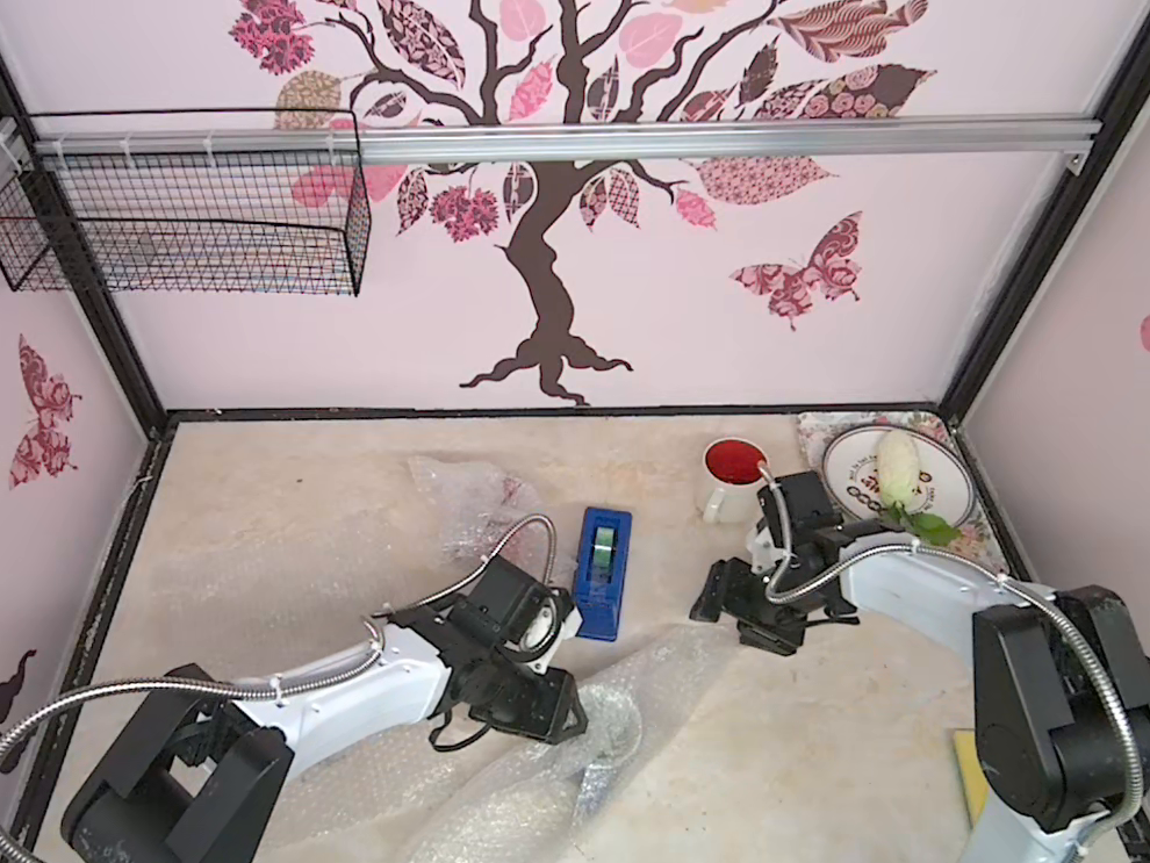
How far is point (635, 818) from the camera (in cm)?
86.2
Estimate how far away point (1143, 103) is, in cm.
89.9
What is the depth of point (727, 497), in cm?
104.2
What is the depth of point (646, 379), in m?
1.236
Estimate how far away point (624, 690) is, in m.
0.856
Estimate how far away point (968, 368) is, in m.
1.200
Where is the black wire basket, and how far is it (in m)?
(254, 223), 0.806 m
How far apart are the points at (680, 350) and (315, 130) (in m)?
0.572
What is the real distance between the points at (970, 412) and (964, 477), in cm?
17.3
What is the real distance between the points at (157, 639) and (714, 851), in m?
0.669
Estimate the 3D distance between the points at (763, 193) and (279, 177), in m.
0.576
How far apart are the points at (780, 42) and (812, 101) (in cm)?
8.5
